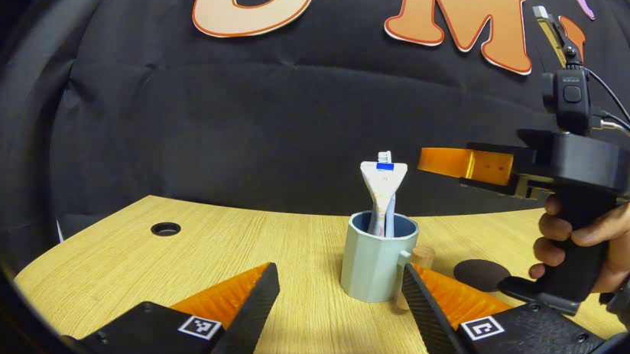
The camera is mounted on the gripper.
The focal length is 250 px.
Of pixel (x=225, y=132) and pixel (x=369, y=245), the lower depth value goes to pixel (x=369, y=245).
Looking at pixel (x=328, y=246) and pixel (x=386, y=211), the camera sits closer to pixel (x=386, y=211).
Comparing pixel (x=148, y=243) with pixel (x=449, y=219), the nearer to the camera is pixel (x=148, y=243).
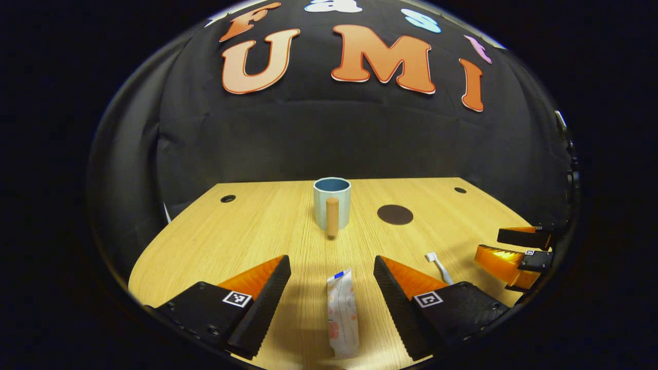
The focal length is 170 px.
Of the pale blue cup at (x=332, y=208) and the wooden desktop at (x=247, y=226), the lower depth value goes to the pale blue cup.
Looking at the dark round coaster at (x=395, y=215) and pixel (x=258, y=186), the camera sits closer to the dark round coaster at (x=395, y=215).
Comparing pixel (x=349, y=249) with pixel (x=362, y=275), the nearer to the camera is pixel (x=362, y=275).
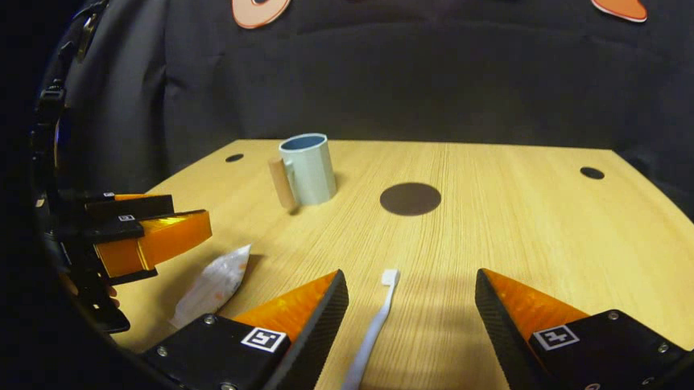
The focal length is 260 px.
Of pixel (x=300, y=113) and the toothbrush at (x=369, y=342), the lower depth value goes to the toothbrush at (x=369, y=342).
Looking at pixel (x=592, y=203) and pixel (x=481, y=127), the camera sits closer to pixel (x=592, y=203).
Comparing pixel (x=406, y=86) with pixel (x=493, y=182), the nearer to the camera is pixel (x=493, y=182).
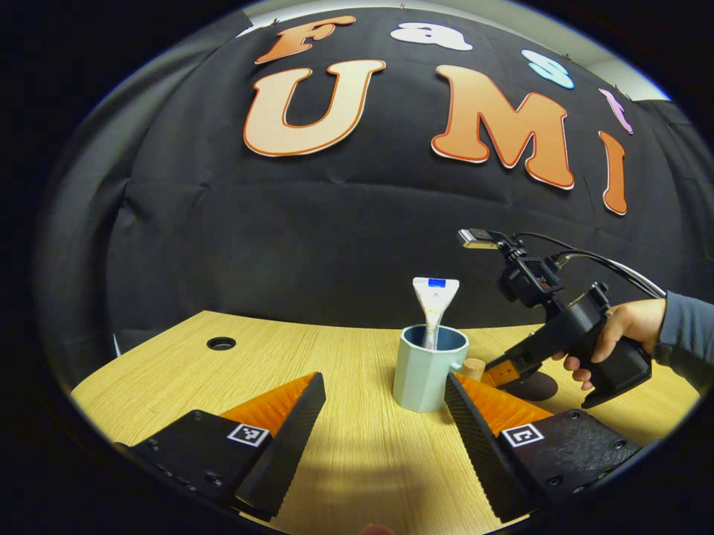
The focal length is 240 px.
Of pixel (x=344, y=417) and the bench at (x=202, y=364), the lower depth value goes to pixel (x=344, y=417).
Looking at the dark round coaster at (x=537, y=386) and pixel (x=381, y=263), the camera sits closer to the dark round coaster at (x=537, y=386).
Comparing pixel (x=463, y=292) with the toothpaste at (x=434, y=308), the nearer to the camera is the toothpaste at (x=434, y=308).
